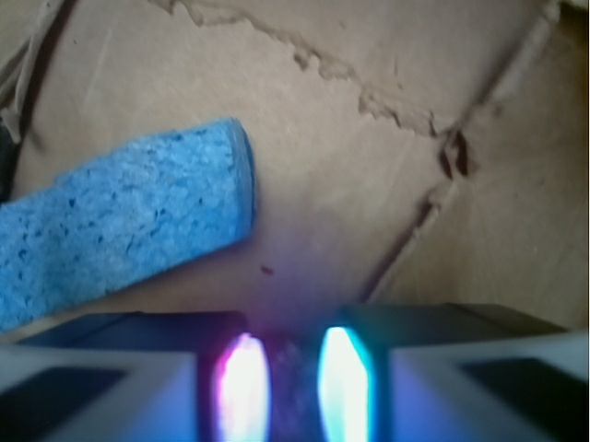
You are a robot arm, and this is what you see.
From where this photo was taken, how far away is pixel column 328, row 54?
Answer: 3.2 inches
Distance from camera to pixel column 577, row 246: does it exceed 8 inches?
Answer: No
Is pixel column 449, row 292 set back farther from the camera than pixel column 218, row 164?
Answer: Yes
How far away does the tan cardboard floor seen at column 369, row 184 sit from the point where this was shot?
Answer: 3.4 inches
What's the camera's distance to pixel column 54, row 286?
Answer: 2.7 inches
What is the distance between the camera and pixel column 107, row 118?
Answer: 3.2 inches
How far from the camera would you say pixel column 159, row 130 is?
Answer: 3.2 inches
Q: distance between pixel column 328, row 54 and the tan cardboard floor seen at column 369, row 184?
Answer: 1.5 inches
